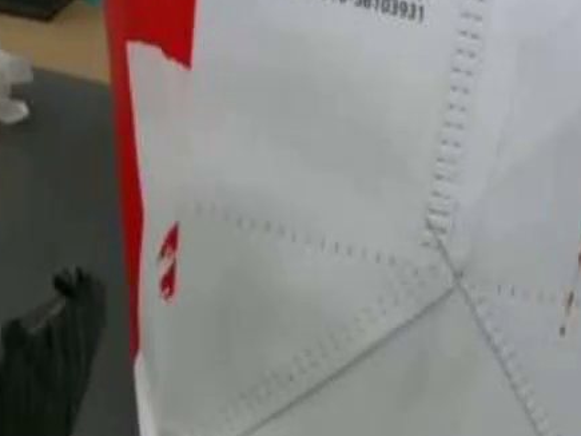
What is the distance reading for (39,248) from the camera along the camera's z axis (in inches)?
15.67

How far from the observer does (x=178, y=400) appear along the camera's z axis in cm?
24.9

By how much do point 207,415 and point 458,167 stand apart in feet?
0.38

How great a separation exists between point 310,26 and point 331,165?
0.04 metres

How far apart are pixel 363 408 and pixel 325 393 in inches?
0.59

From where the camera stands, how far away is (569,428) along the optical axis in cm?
23.4

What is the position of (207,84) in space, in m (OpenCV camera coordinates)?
(-0.028, -0.034, 0.226)

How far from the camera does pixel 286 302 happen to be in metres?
0.23

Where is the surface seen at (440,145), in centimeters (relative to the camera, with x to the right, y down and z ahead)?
(5.0, -1.8, 21.6)

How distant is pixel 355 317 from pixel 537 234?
2.59 inches

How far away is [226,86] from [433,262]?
84 millimetres

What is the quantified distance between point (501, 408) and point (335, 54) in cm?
11.3

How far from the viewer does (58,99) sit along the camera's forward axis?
22.88 inches

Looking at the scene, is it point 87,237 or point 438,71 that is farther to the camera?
point 87,237

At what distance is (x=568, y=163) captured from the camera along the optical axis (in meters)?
0.21

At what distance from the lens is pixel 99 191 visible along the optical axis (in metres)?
0.47

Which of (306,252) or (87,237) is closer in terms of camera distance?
(306,252)

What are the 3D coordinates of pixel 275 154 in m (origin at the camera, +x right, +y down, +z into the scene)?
(-0.005, -0.016, 0.225)

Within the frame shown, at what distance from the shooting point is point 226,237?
233mm

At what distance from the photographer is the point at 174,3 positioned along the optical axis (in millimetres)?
223

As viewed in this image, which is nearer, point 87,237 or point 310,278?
point 310,278
